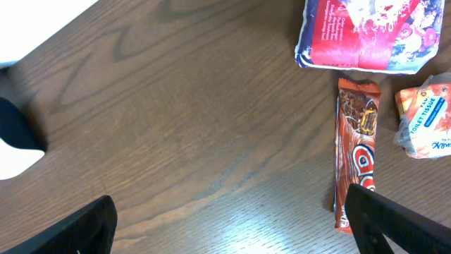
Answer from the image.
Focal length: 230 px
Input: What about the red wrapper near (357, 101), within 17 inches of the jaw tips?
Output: yes
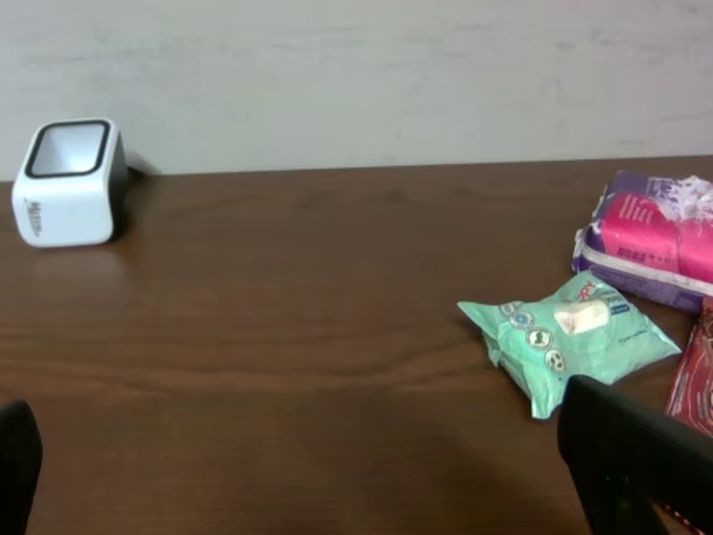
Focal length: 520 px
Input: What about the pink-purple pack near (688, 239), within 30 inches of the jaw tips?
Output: yes
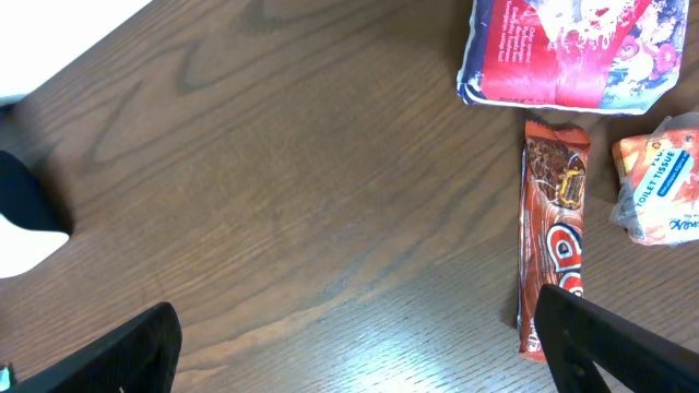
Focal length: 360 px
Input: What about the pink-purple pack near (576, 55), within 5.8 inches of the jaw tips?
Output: no
